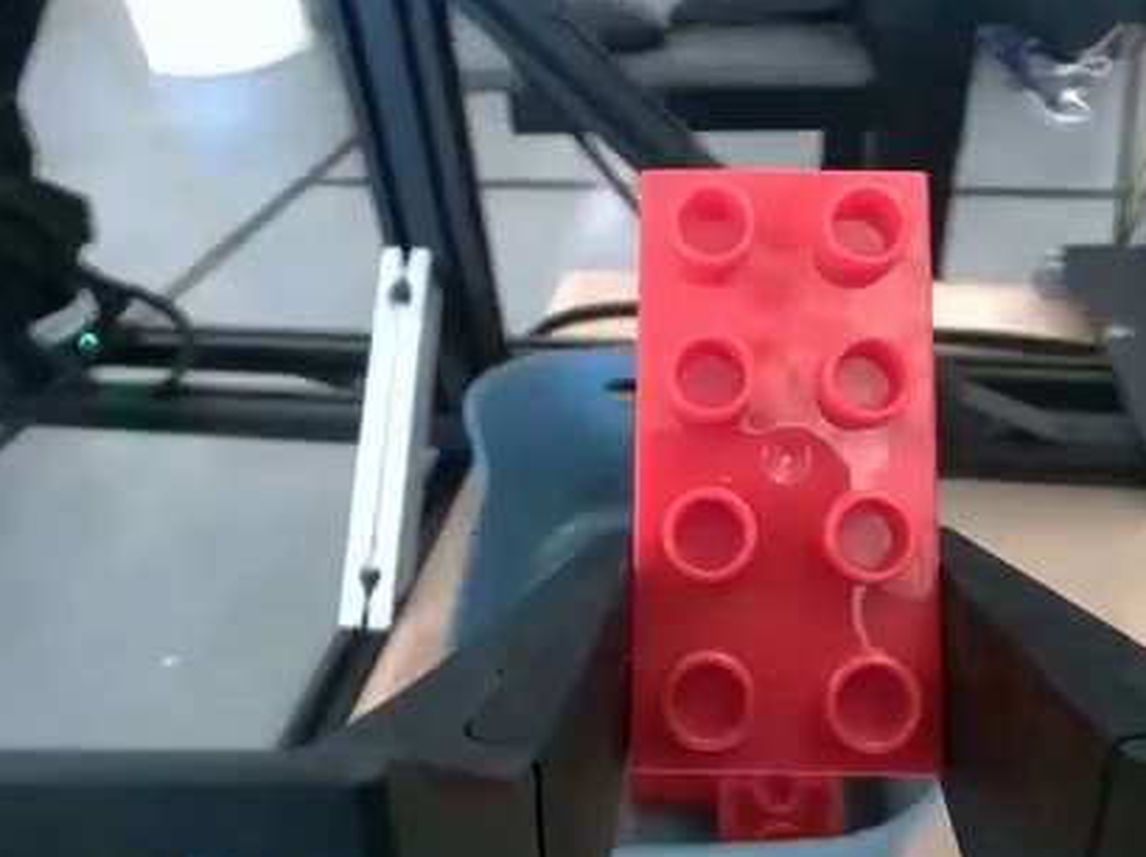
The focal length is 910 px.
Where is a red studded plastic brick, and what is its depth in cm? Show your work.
Pixel: (788, 491)
Edges: (634, 505), (934, 501)
Size in the image = √((934 - 634)² + (505 - 501)²) = 300 px
Actual size ≈ 3.2 cm
Distance from the camera = focal length × actual size / size in the image = 910 × 3.2 / 300 = 9.7 cm
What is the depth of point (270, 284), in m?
2.388
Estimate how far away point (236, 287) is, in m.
2.381
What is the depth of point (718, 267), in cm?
9.9
